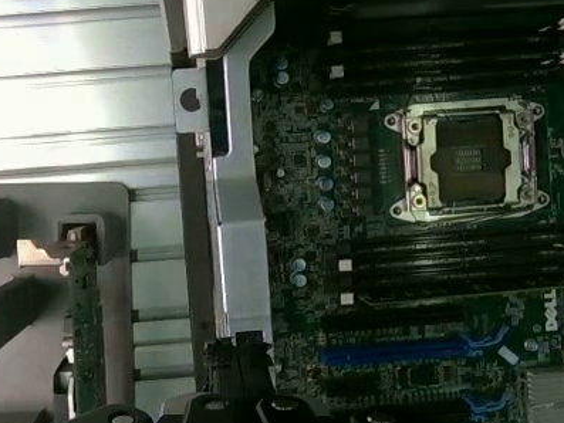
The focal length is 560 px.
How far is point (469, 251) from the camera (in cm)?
35.0
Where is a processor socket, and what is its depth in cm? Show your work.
Location: (470, 148)
Endpoints: (402, 164), (534, 155)
Size in pixels = sqrt((534 - 402)^2 + (164 - 155)^2) = 132 px
Physical size ≈ 8.5 cm
Distance = focal length * physical size / size in pixels = 560 * 8.5 / 132 = 36.1 cm
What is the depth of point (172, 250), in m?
0.369
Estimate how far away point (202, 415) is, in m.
0.107
